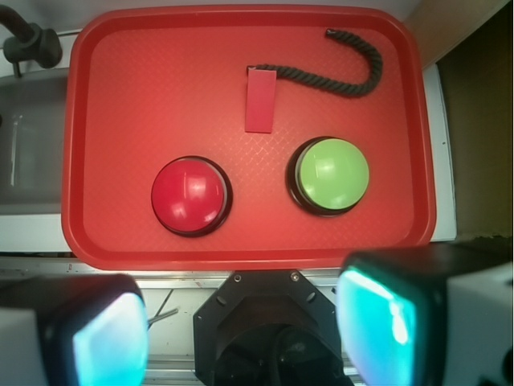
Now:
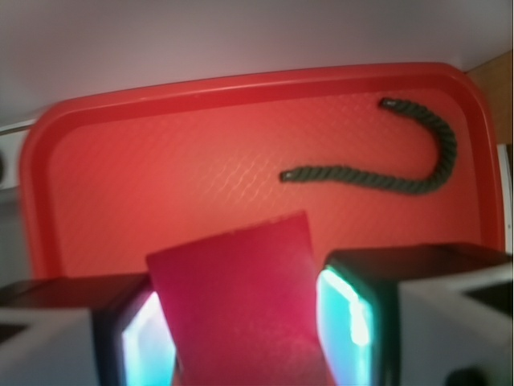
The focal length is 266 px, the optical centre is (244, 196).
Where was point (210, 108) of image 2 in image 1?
[205, 27]
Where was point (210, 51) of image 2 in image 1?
out of view
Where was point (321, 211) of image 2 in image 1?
[276, 100]
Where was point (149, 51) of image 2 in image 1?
out of view
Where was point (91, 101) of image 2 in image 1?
[127, 13]
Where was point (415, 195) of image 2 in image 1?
[350, 98]
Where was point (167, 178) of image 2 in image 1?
[169, 68]
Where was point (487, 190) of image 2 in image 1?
[413, 102]
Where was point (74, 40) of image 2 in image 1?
out of view
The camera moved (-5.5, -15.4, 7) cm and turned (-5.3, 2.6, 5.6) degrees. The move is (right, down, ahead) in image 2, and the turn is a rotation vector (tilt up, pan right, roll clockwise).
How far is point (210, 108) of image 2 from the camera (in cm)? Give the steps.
Same point in image 1: (205, 27)
Lens distortion: too large to triangulate
Estimated depth ~ 21.9 cm
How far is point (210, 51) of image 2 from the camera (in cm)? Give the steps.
Same point in image 1: out of view, so can't triangulate
Estimated depth ~ 16.9 cm
